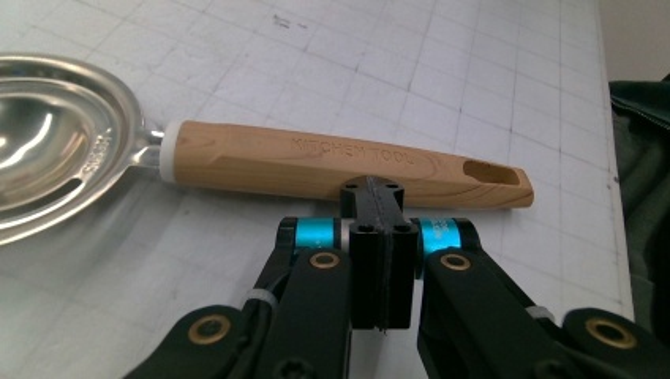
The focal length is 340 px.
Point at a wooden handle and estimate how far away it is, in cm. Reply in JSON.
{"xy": [242, 158], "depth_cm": 9.9}
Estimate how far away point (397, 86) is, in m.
0.149
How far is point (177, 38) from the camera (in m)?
0.139
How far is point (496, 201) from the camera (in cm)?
10.6
